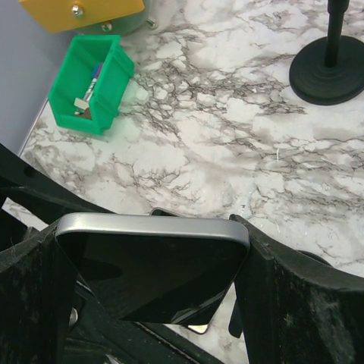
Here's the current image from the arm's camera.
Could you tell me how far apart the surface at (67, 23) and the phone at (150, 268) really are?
Around 0.583m, point to point.
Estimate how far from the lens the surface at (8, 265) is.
Looks like 0.081m.
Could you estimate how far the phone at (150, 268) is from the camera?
About 0.117m from the camera.
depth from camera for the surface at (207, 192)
0.477m, roughly.
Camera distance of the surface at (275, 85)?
Estimated at 0.487m.
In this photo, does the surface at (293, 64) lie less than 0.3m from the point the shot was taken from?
No
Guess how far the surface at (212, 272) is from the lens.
That's 0.121m.
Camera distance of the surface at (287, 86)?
Close to 0.480m.
